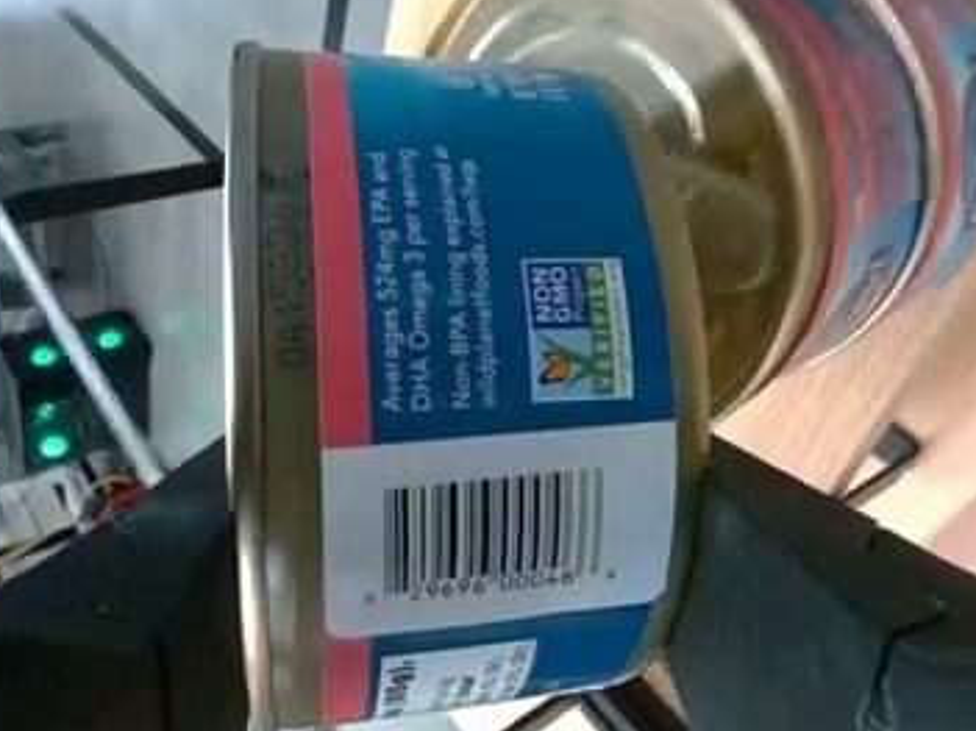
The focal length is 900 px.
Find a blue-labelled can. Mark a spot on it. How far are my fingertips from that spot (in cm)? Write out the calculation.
Where the fingertips would meet: pixel (450, 465), depth ~ 11.0 cm
Blue-labelled can: pixel (460, 401), depth ~ 8.2 cm
Ahead = object depth - fingertip depth = 8.2 - 11.0 = -2.8 cm
Right of the fingertips ~ -0.2 cm
Down from the fingertips ~ -1.1 cm
Straight-line distance = sqrt(ahead**2 + right**2 + down**2) = sqrt((-2.8)**2 + (-0.2)**2 + (-1.1)**2) = 3.0 cm
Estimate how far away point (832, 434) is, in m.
0.217
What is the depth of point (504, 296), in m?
0.084
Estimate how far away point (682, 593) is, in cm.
9.0
